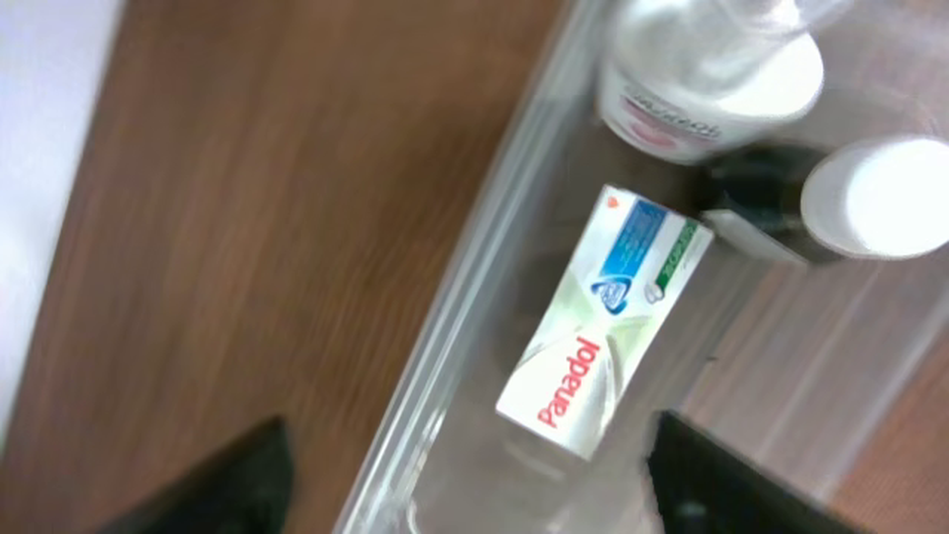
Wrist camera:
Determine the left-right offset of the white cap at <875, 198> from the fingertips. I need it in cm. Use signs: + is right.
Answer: 9.9
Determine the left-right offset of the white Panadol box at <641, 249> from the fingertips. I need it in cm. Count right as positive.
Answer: 7.3
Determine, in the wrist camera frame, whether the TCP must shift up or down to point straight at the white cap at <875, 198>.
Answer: up
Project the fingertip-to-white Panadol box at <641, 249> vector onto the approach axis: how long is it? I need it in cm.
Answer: 12.1
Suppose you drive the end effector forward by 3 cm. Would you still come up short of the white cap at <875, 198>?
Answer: Yes.
